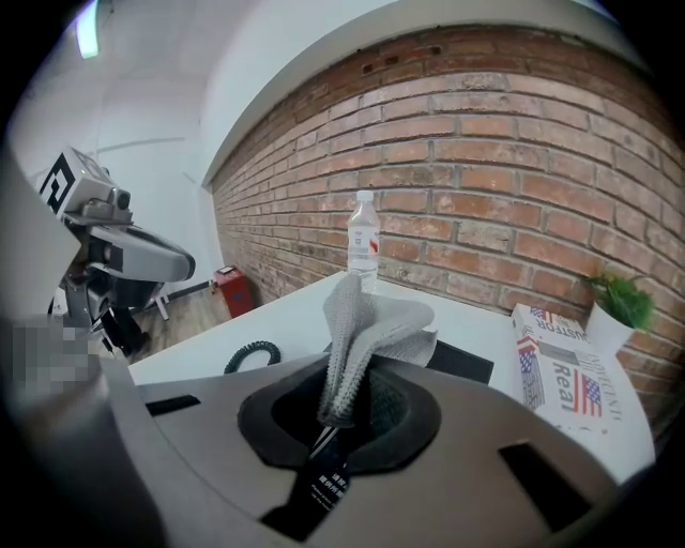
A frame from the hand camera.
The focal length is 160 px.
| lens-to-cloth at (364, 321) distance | 4.1 inches |
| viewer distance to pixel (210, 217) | 69.5 inches |
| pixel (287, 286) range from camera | 33.3 inches |
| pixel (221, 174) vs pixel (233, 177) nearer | pixel (233, 177) |
